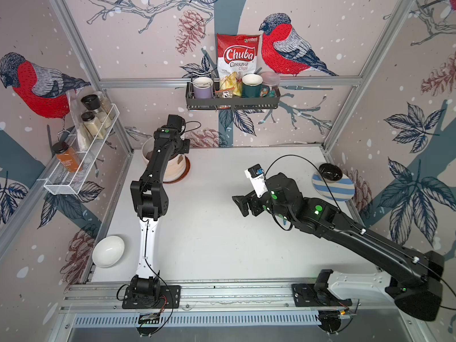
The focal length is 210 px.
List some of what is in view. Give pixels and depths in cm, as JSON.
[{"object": "small black bowl", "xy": [331, 171], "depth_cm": 106.9}, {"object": "purple mug", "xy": [203, 87], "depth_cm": 81.4}, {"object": "green mug", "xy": [252, 84], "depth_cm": 81.1}, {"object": "small snack packet", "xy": [227, 94], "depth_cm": 86.0}, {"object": "pink lidded glass jar", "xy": [271, 79], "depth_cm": 86.1}]
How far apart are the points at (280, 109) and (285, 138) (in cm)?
21.6
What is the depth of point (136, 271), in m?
0.66
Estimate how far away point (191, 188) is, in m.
1.12
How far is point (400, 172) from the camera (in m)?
0.78
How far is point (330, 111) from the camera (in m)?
1.14
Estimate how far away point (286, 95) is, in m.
1.06
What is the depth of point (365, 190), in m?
0.97
